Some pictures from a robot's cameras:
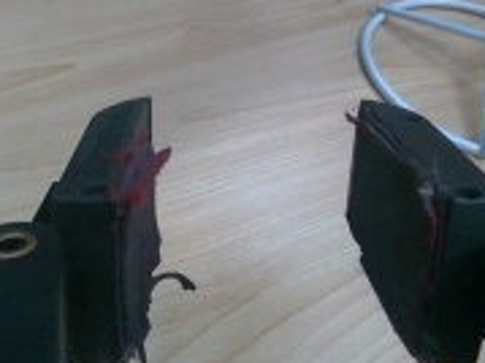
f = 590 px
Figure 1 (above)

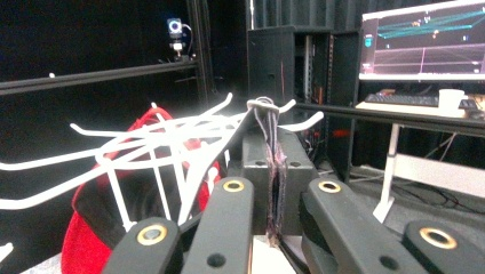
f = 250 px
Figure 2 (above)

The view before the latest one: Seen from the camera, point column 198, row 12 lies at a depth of 33.2 cm.
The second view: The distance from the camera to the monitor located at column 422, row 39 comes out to 117.6 cm.
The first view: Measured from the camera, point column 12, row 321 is 6.0 cm away.
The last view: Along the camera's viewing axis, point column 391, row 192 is 171.9 cm out.
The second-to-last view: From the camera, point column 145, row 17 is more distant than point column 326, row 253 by 7.7 cm.
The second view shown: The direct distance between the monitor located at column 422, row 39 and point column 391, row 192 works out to 102.8 cm.
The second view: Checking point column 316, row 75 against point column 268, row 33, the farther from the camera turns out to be point column 316, row 75.
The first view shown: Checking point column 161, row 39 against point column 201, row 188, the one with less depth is point column 201, row 188.
